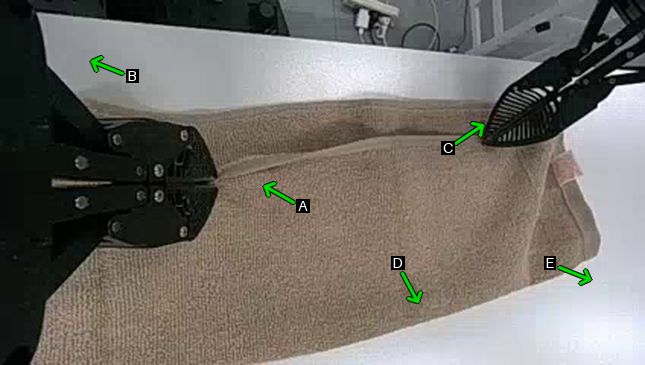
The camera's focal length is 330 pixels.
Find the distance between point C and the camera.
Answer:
Roughly 302 mm.
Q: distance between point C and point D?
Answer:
Roughly 169 mm.
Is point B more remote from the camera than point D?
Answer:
No.
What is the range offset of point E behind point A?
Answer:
Roughly 124 mm.
